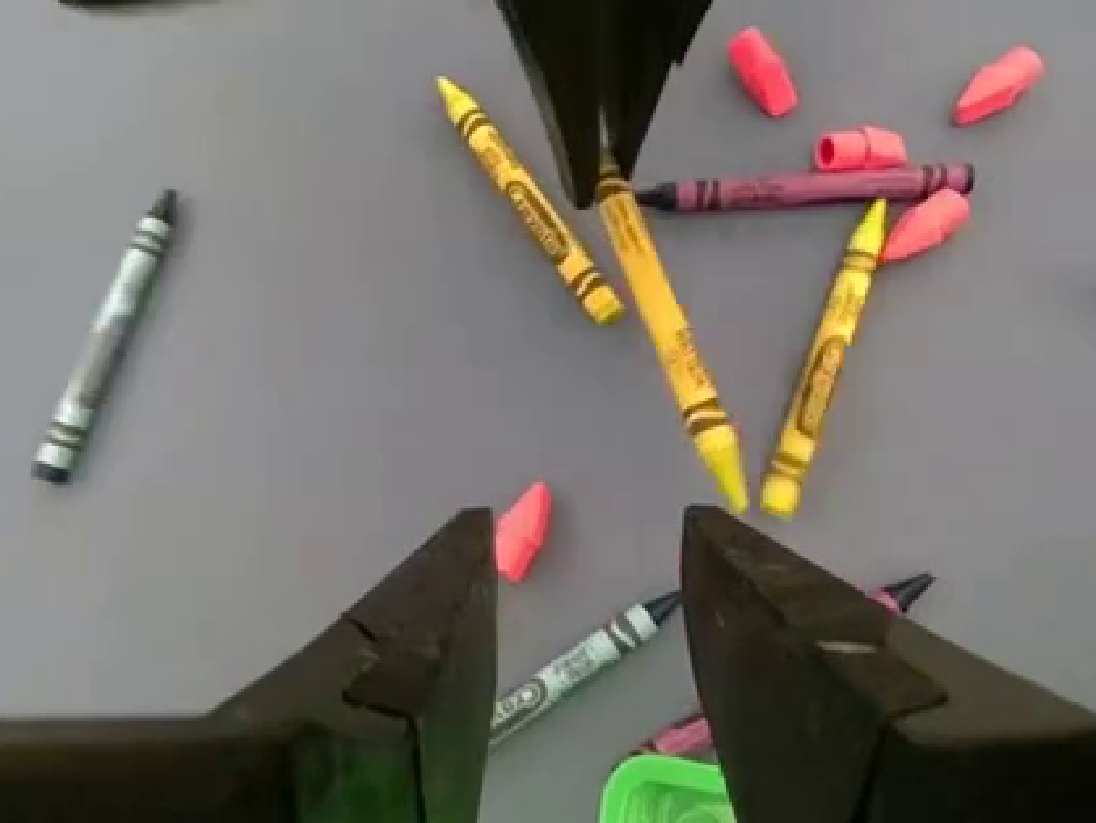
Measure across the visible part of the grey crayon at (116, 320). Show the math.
True size ≈ 9.3 cm
Edges: (47, 479), (174, 191)
Size in the image = √((174 - 47)² + (479 - 191)²) = 315 px
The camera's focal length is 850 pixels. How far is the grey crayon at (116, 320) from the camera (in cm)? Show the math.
Depth = focal length · true size / size in the image = 850 · 9.3 / 315 = 25.1 cm
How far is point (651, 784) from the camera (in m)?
0.158
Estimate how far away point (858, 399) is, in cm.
22.4
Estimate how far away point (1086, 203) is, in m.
0.230
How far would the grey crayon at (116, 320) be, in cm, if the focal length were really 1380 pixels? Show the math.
Depth = focal length · true size / size in the image = 1380 · 9.3 / 315 = 40.7 cm
